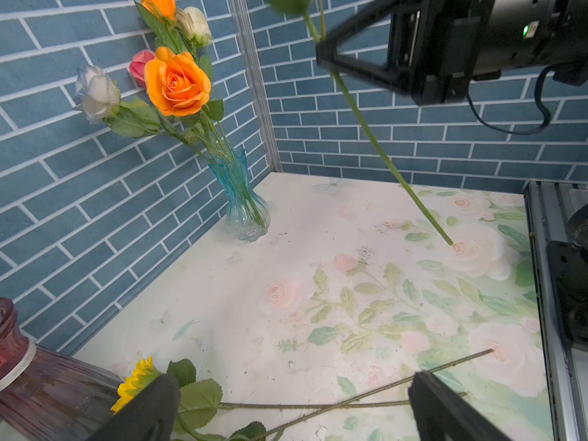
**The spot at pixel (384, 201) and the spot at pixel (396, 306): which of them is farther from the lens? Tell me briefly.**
The spot at pixel (384, 201), by depth.

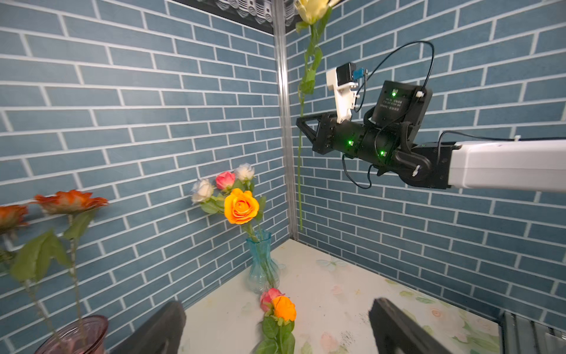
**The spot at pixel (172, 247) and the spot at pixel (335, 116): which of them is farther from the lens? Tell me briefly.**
The spot at pixel (172, 247), by depth.

